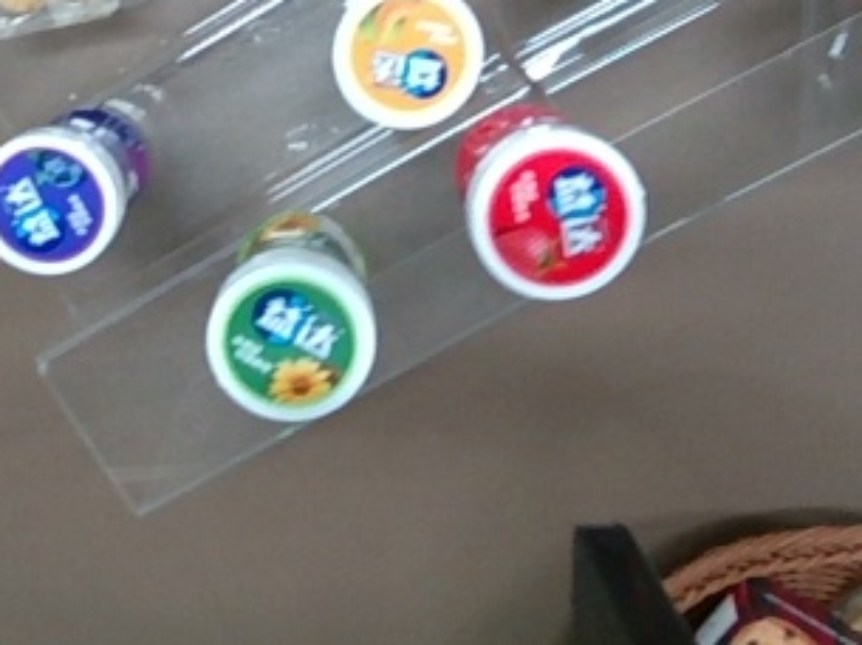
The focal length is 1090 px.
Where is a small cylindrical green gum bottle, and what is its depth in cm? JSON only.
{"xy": [295, 329], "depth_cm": 35.3}
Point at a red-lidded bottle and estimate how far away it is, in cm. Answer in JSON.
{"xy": [555, 210], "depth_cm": 34.4}
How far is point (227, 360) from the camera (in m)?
0.36
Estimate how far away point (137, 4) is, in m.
0.56
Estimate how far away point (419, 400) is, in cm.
59.9
